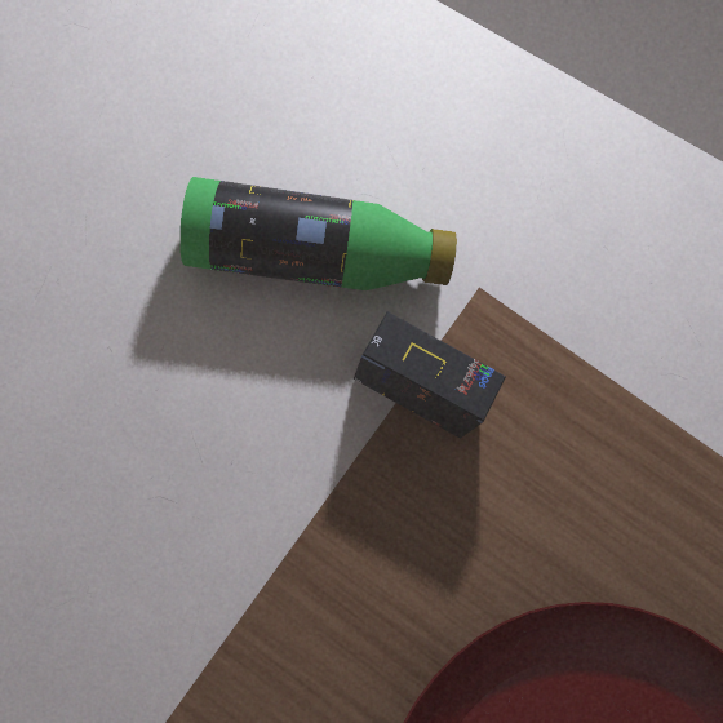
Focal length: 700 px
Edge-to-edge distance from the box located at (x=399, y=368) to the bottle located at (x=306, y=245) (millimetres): 23
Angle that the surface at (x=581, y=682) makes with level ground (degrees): 0
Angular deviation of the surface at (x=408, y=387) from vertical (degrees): 1
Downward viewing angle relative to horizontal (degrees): 73
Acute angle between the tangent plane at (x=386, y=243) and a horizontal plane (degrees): 27
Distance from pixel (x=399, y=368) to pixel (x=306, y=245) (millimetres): 82
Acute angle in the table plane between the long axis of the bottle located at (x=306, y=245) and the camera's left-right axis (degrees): 6
